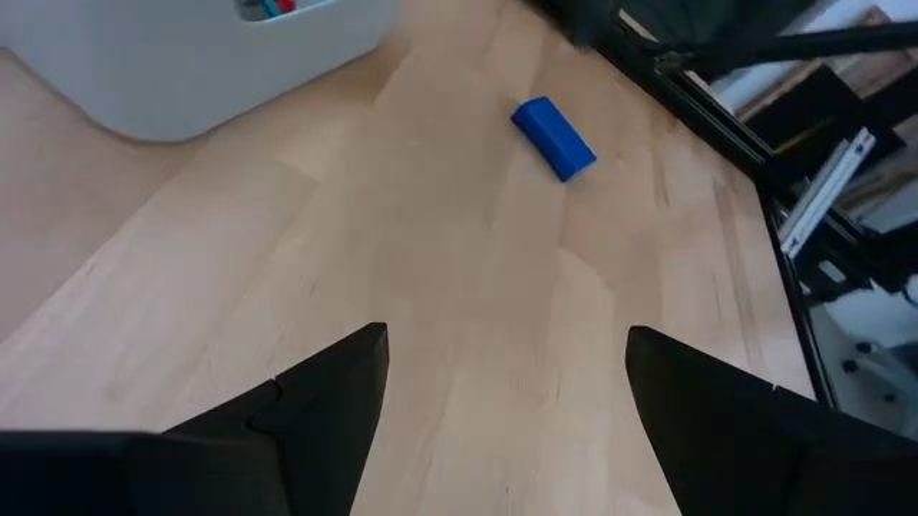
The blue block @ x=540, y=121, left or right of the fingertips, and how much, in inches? right by 1.7 in
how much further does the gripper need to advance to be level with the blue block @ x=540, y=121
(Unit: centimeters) 24.9 cm
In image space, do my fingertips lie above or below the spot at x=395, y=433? above
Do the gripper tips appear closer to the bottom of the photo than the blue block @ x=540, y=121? yes
